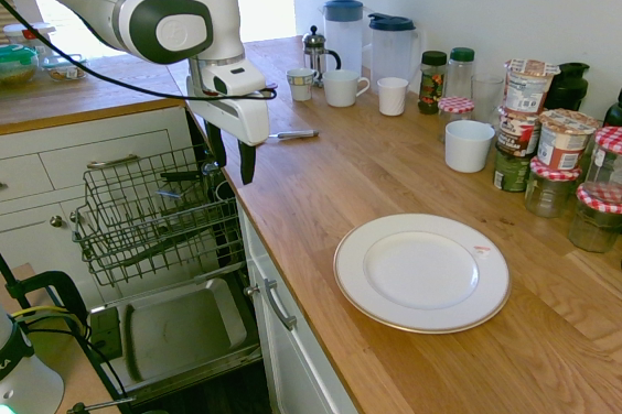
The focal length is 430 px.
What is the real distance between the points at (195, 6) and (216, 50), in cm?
7.3
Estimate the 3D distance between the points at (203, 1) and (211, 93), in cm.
14.1
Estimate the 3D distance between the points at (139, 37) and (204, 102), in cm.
19.5
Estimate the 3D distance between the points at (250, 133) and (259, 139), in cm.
2.0
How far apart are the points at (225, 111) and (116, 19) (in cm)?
19.2
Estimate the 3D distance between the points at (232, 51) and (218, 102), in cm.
9.4
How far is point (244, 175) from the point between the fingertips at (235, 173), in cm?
5.5
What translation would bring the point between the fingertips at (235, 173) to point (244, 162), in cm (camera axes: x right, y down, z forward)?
3.3, -1.5, -6.6
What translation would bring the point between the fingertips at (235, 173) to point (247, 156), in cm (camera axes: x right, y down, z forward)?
3.9, -2.5, -6.7
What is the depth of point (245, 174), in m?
0.742
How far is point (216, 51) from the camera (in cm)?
62.9
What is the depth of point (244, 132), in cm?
66.7
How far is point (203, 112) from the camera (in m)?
0.746
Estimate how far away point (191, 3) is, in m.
0.562
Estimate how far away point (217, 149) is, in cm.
78.8
